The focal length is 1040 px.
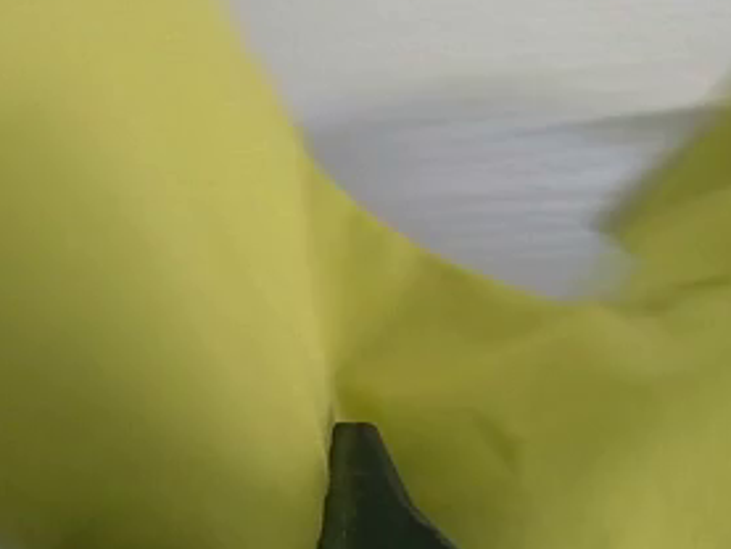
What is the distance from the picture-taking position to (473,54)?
24.2cm

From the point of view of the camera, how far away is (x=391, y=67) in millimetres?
239

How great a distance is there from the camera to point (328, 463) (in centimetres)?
12.3

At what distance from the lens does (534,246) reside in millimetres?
271

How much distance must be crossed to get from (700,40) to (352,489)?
184 millimetres

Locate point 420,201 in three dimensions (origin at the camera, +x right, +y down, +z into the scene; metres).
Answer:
(0.014, -0.018, 0.257)

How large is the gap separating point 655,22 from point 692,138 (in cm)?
3.4

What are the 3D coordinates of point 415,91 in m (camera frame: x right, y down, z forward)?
(0.012, -0.042, 0.243)

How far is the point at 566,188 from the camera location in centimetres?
26.5

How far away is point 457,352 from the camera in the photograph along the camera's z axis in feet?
0.776

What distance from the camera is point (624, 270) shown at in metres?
0.279

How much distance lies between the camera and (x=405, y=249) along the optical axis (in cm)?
25.5

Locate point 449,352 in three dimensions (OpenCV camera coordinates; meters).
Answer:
(0.019, 0.018, 0.237)

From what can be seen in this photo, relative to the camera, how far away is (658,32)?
0.821 feet
